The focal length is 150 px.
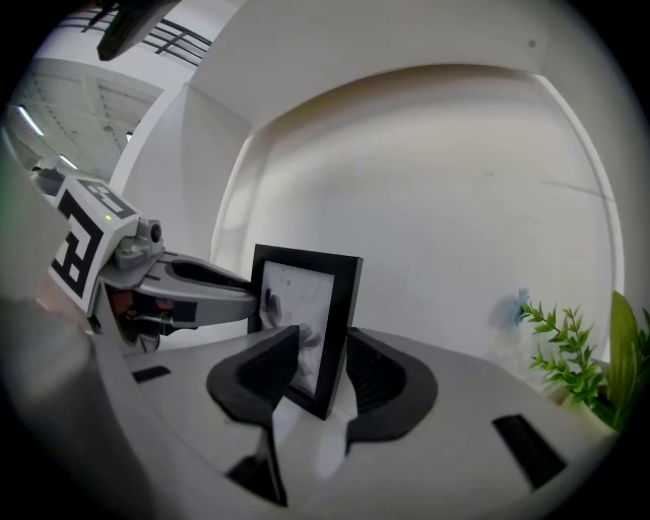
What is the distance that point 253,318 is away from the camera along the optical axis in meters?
0.14

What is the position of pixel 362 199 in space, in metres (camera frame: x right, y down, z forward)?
(0.055, -0.079, 0.207)

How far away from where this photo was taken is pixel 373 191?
0.20 m

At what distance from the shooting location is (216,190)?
312 mm

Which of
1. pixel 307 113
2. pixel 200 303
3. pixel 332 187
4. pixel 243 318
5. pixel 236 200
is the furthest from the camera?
pixel 236 200

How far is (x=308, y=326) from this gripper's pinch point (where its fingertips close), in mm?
8

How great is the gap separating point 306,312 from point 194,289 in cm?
9.1

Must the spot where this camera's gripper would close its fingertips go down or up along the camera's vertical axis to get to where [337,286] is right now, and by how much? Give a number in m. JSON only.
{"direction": "up", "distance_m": 0.030}

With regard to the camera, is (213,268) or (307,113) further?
(307,113)

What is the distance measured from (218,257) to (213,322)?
1.723 feet

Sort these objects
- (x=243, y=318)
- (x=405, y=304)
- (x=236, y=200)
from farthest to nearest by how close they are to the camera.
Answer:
(x=236, y=200) → (x=405, y=304) → (x=243, y=318)

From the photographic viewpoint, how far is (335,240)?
0.22 metres

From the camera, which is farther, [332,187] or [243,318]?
[332,187]

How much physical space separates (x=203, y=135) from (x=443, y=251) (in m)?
0.51

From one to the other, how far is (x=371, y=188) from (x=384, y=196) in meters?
0.03

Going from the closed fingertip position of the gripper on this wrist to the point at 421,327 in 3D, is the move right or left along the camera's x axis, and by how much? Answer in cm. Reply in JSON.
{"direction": "right", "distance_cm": 11.1}

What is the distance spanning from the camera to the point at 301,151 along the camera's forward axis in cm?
32.4

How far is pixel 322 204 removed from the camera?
0.25 metres

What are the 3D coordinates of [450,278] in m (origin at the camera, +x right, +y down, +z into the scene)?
(0.130, 0.024, 0.129)

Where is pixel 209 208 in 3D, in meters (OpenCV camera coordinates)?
(-0.272, -0.111, 0.307)

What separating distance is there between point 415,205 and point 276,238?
0.26 meters

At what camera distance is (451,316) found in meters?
0.12

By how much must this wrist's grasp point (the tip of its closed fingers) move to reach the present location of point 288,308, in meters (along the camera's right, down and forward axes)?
(-0.022, -0.008, 0.016)

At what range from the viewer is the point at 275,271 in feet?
0.46

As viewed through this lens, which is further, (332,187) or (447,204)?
(332,187)

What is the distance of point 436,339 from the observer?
124 mm

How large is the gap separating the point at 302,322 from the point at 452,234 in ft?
0.57
